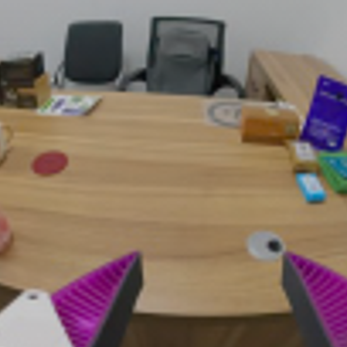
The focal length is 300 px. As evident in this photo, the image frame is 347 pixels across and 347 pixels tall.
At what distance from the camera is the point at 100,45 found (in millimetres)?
1668

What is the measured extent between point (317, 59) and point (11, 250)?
1.798 meters

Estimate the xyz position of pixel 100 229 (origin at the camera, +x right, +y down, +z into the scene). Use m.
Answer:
(-0.132, 0.101, 0.515)

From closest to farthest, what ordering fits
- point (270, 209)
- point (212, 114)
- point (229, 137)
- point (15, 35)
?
point (270, 209) < point (229, 137) < point (212, 114) < point (15, 35)

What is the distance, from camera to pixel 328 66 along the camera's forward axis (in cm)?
146.2

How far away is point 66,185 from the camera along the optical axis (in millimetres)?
604

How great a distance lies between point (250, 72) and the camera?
1.624 meters

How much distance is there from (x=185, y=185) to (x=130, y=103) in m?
0.417

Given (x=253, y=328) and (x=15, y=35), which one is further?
(x=15, y=35)

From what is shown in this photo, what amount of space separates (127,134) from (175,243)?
37.0 centimetres

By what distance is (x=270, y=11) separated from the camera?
173.2 centimetres

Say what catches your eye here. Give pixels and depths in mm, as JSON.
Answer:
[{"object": "purple box", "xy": [335, 107], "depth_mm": 674}, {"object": "curved wooden table", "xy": [158, 181], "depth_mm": 625}, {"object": "brown box", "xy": [267, 120], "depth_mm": 718}, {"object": "small red disc", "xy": [52, 161], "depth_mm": 662}]

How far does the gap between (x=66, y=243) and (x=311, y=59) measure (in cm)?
166.1

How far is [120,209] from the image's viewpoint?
1.837ft

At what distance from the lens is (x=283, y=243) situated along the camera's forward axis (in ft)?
1.627

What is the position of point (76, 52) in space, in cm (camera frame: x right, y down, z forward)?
(-62.7, -73.1, 168.3)

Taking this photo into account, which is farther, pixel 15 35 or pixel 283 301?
pixel 15 35

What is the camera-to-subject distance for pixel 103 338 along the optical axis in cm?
9.4
